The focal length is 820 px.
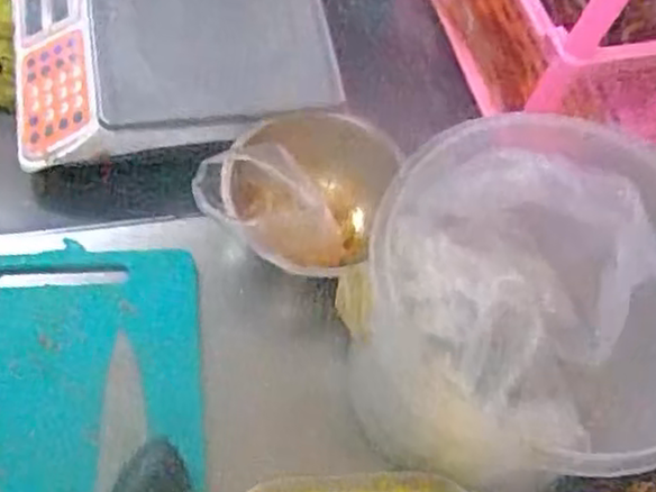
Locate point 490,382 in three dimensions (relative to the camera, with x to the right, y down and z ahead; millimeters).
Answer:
(118, 102, 630)

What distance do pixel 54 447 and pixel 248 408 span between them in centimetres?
18.2

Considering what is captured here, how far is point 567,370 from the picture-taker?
641 millimetres

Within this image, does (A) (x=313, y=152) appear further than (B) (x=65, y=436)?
Yes

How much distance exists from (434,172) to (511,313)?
11.9 centimetres

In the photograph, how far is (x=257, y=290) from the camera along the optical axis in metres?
0.811

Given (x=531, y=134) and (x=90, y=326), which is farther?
(x=90, y=326)

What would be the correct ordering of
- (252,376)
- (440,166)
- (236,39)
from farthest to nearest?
(236,39), (252,376), (440,166)

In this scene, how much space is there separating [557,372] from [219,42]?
1.565 ft

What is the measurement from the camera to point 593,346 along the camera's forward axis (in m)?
0.639

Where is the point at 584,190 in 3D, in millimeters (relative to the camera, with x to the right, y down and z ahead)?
(182, -40, 626)

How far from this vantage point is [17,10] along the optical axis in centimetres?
86.5

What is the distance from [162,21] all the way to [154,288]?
29.2 centimetres

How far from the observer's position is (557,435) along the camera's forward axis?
63.7 centimetres

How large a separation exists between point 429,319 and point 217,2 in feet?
1.421

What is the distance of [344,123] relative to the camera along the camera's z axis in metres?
0.784

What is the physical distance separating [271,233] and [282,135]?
0.111m

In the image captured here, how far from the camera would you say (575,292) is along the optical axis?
0.639 meters

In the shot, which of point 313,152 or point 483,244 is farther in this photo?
point 313,152

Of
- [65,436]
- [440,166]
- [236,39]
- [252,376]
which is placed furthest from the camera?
[236,39]

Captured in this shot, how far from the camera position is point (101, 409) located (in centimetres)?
72.2

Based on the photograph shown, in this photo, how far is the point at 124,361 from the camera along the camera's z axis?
74.0cm

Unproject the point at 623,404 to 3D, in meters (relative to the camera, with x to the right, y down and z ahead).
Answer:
(0.213, 0.117, 0.633)
